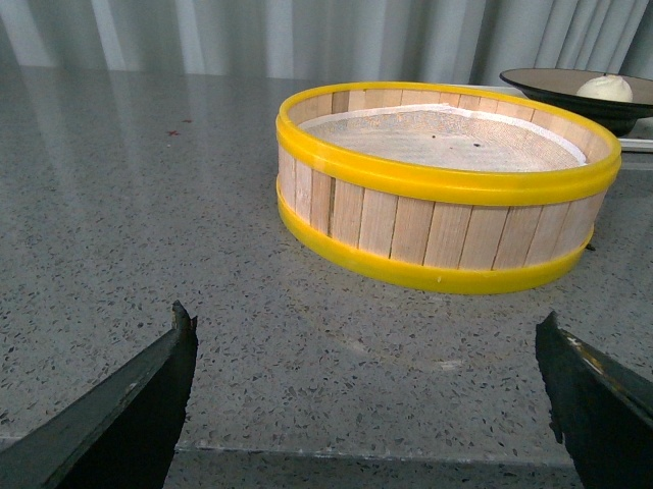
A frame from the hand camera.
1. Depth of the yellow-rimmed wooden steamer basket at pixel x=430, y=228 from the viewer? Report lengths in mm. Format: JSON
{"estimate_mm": 198}
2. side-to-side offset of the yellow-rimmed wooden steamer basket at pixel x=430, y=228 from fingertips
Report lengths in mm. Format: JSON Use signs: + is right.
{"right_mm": 42}
